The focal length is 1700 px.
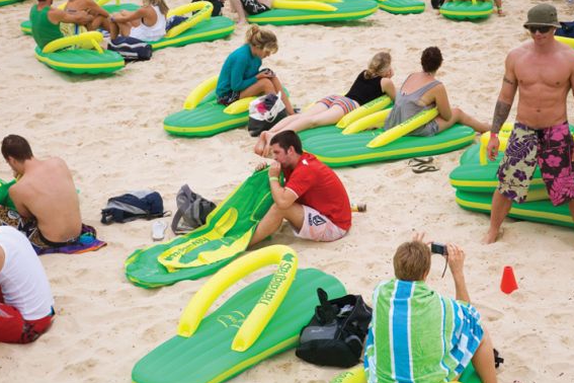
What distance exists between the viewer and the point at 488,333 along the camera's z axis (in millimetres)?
9614

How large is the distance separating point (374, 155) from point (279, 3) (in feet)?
29.6

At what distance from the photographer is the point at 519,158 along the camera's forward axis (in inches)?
468

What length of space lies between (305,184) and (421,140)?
11.4 feet

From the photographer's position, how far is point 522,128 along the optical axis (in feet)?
38.7

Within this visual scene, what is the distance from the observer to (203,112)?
17.8 m

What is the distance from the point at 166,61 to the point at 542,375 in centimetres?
1291

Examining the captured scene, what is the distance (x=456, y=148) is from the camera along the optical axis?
15.9 metres

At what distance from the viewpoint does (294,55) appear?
2166 cm

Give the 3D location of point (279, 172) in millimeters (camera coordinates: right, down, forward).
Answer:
(-54, -143, 12957)

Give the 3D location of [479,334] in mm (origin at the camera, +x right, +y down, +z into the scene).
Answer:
(1003, 747, 8845)

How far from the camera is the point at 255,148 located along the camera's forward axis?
1546 cm

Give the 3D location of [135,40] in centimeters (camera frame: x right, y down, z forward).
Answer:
(-195, -195, 2180)

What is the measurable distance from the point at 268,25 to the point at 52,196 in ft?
38.4

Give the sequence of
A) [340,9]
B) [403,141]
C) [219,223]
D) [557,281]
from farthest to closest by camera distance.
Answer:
1. [340,9]
2. [403,141]
3. [219,223]
4. [557,281]

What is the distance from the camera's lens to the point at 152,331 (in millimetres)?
10725

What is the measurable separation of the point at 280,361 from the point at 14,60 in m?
12.6

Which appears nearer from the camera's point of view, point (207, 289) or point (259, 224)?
point (207, 289)

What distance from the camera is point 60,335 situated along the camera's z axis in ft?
35.2

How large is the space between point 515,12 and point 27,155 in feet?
42.8

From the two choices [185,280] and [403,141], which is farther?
[403,141]

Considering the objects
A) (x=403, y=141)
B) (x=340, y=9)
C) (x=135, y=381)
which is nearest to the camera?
(x=135, y=381)
